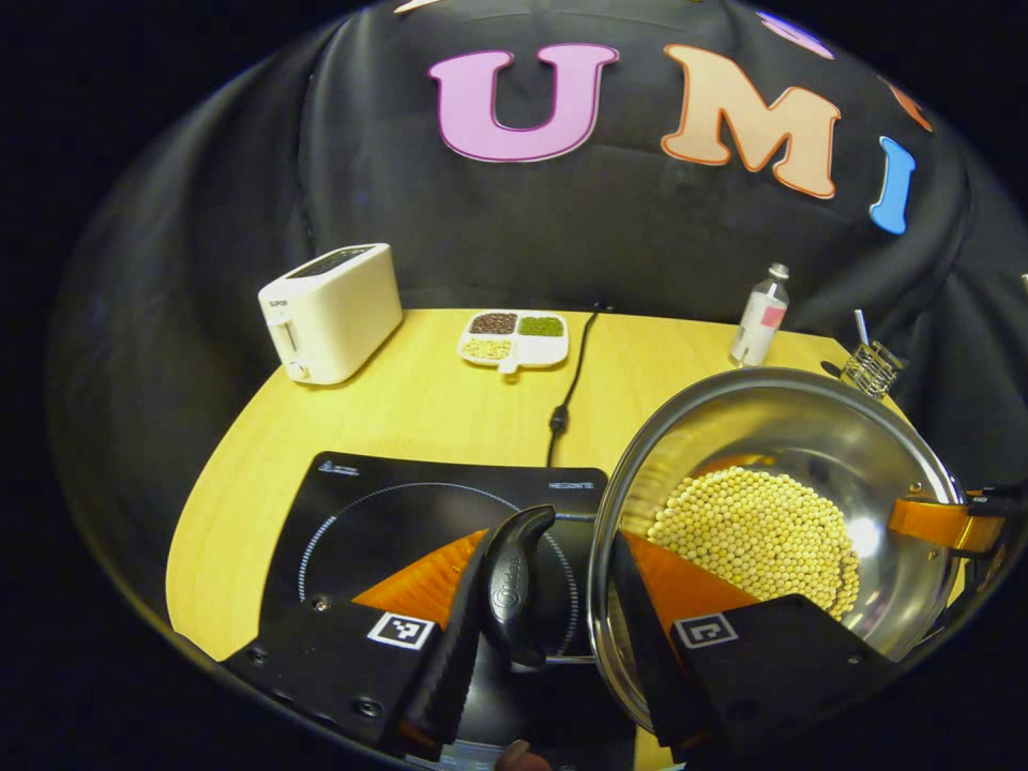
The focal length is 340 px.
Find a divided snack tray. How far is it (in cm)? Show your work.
Pixel: (505, 349)
Edge pixels: (459, 341), (568, 341)
Size in pixels = 568 - 459 = 109 px
Real size ≈ 15.7 cm
Depth = focal length · real size / size in pixels = 340 · 15.7 / 109 = 49.0 cm
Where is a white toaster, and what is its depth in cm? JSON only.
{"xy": [329, 303], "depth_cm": 33.6}
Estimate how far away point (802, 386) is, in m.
0.171
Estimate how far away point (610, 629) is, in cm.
8.5
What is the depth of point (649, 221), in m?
0.483
